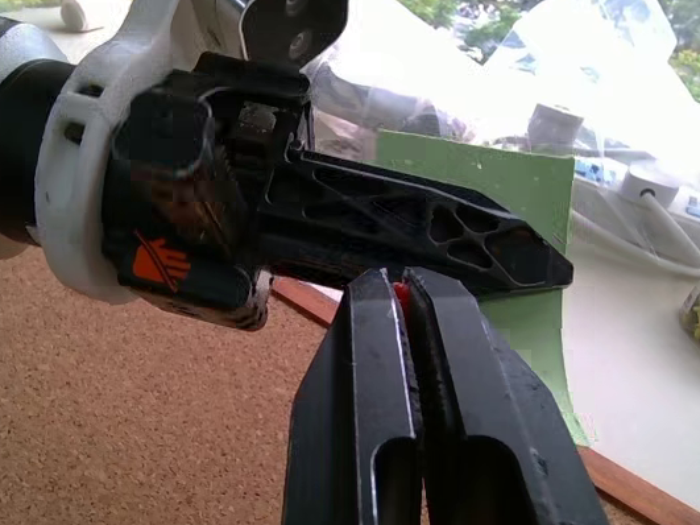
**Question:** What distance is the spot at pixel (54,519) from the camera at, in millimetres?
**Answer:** From the viewpoint of this photo, the spot at pixel (54,519) is 176 mm away.

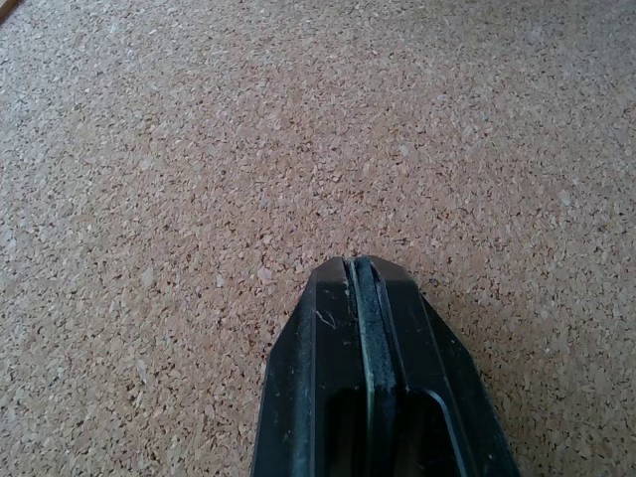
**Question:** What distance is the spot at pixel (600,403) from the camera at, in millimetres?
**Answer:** From the viewpoint of this photo, the spot at pixel (600,403) is 91 mm away.

